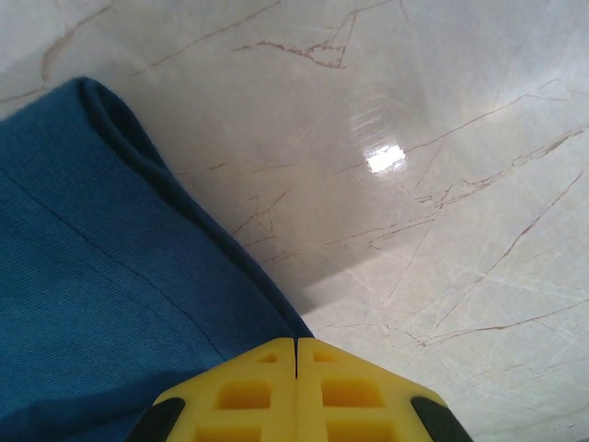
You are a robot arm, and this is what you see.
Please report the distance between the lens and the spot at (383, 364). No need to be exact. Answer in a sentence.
The camera is 13 centimetres from the spot at (383, 364).
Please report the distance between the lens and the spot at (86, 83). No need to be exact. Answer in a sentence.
The camera is 7 centimetres from the spot at (86, 83).
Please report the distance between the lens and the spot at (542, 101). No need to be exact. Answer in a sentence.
The camera is 8 centimetres from the spot at (542, 101).
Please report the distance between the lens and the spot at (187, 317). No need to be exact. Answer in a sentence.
The camera is 9 centimetres from the spot at (187, 317).
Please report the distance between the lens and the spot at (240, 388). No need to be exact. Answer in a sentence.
The camera is 7 centimetres from the spot at (240, 388).
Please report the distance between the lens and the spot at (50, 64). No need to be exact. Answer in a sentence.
The camera is 7 centimetres from the spot at (50, 64).
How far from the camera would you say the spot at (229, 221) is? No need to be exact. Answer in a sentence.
I'd say 9 centimetres.
